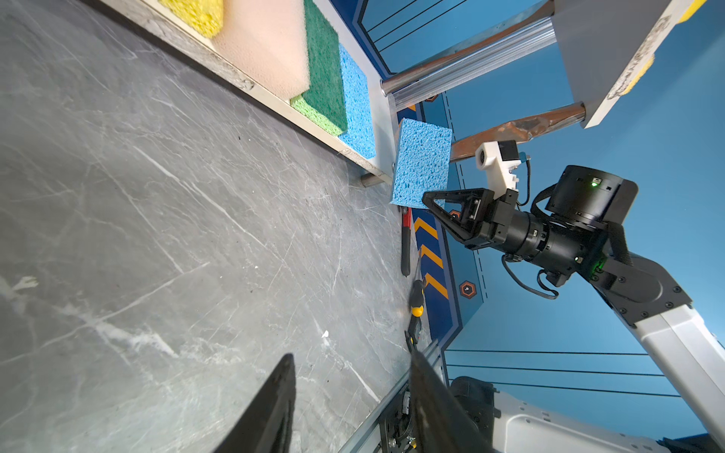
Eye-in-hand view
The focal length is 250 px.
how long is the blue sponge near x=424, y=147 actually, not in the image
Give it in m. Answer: 0.126 m.
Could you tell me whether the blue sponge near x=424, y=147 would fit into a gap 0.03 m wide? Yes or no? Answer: No.
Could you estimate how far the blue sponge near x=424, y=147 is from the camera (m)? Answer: 0.386 m.
